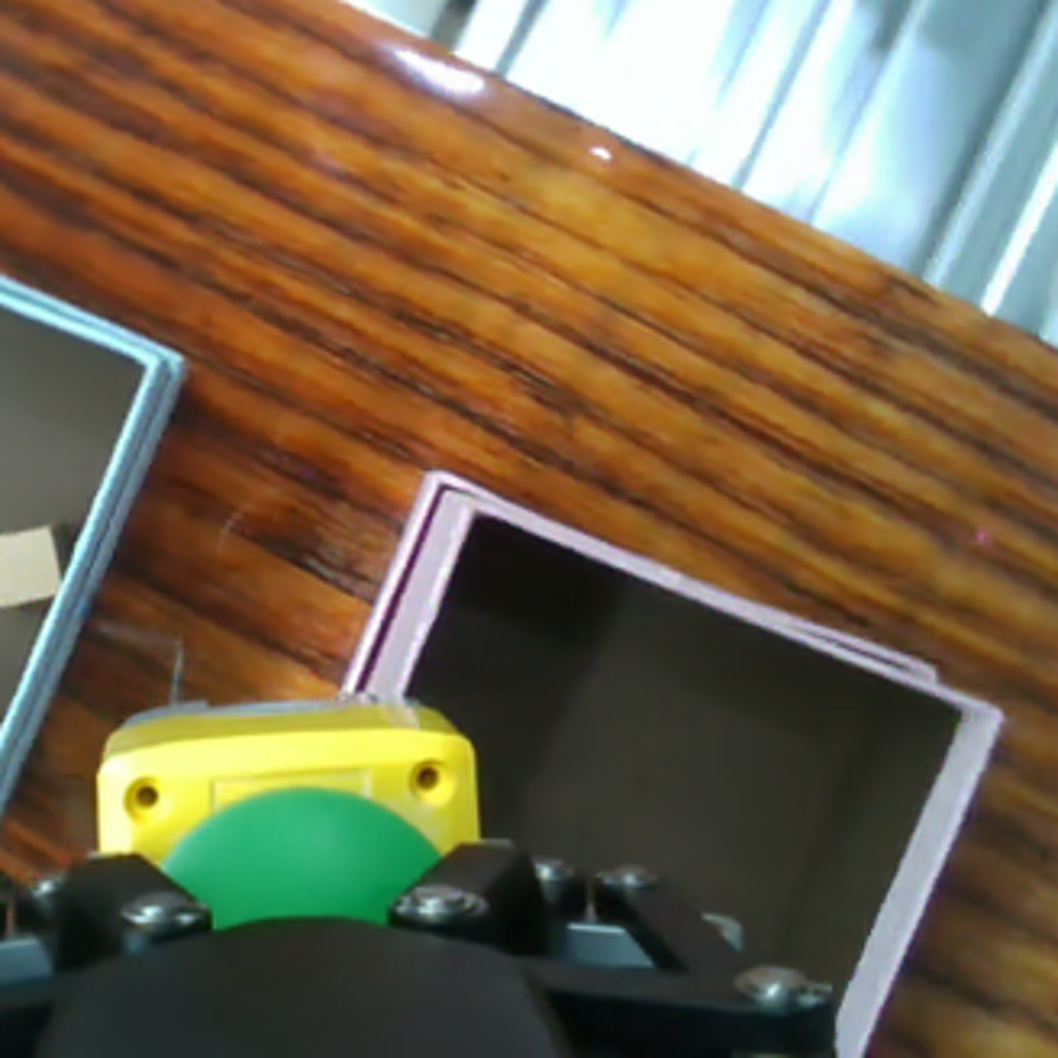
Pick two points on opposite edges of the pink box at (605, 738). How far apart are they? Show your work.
Real span ≈ 16.1 cm
Opposite edges: (362, 635), (935, 880)
Apparent span = √((935 − 362)² + (880 − 635)²) = 623 px
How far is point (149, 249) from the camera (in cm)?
42.9
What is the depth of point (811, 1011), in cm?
12.3
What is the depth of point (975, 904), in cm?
43.5
